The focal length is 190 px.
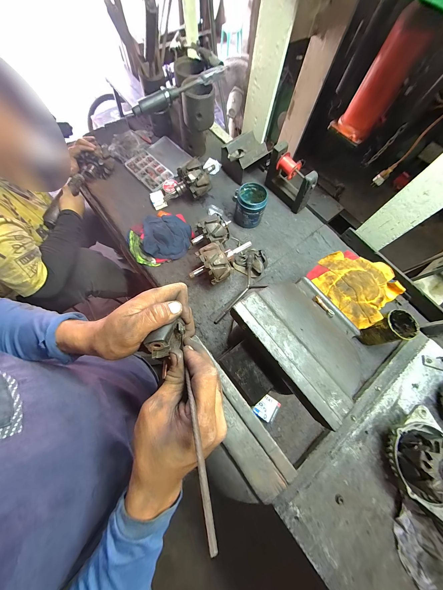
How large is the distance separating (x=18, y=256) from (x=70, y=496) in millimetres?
510

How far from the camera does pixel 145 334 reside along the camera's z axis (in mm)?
212

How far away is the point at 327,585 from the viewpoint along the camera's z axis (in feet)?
1.21

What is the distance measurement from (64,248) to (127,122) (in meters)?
0.59

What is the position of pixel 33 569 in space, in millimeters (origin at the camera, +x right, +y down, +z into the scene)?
(-145, 212, 151)

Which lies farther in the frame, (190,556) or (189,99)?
(190,556)

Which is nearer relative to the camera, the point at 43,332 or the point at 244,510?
the point at 43,332

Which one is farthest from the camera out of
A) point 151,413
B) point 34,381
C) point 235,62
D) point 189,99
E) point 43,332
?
point 235,62

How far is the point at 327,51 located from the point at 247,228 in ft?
2.58

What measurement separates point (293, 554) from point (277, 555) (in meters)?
0.18

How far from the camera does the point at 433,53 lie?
19.00 inches

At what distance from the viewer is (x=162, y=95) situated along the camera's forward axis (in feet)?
1.59

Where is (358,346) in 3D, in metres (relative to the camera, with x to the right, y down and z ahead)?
(0.398, 0.149, 0.565)

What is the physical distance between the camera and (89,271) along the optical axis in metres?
0.61

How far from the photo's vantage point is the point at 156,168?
0.72 metres

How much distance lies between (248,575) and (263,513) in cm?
30.5

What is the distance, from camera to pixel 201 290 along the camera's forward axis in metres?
0.58

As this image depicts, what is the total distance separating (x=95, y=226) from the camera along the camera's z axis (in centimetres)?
111.7

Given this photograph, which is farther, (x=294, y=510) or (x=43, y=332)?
(x=294, y=510)

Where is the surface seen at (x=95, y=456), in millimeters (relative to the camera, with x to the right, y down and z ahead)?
(-147, 189, 228)

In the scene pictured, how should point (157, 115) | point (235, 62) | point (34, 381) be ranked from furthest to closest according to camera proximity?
point (235, 62), point (157, 115), point (34, 381)

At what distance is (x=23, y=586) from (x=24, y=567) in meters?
0.01

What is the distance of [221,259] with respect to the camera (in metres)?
0.50
